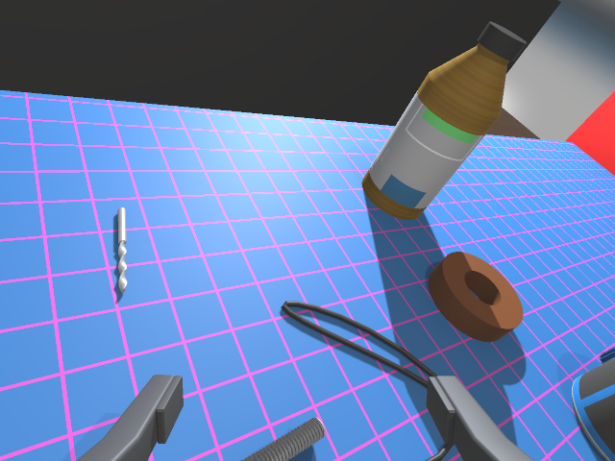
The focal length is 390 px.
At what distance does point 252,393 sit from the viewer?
19.1 cm

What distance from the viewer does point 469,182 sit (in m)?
0.463

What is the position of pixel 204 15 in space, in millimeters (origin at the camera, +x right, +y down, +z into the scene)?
(-136, -283, 512)

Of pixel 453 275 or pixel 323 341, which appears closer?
pixel 323 341

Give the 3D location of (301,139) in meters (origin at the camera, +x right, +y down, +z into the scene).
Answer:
(-0.006, -0.089, 0.380)

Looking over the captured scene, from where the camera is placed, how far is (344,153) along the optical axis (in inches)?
15.55

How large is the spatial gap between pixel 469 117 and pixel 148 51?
0.430 meters

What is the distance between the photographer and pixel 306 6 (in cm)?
56.5

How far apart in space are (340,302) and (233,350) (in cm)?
8.1

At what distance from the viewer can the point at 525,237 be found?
42.1cm

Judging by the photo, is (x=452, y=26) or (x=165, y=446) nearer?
(x=165, y=446)

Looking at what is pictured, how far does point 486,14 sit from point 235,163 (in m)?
0.684

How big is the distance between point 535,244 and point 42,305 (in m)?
0.441

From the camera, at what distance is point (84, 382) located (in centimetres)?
16.7

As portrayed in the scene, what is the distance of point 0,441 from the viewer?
143 millimetres

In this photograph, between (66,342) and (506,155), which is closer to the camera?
(66,342)

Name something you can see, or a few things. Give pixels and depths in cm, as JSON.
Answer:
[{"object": "bolt", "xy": [291, 443], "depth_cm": 17.1}, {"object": "bottle", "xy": [442, 126], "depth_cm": 29.1}]

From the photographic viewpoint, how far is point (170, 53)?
20.82 inches
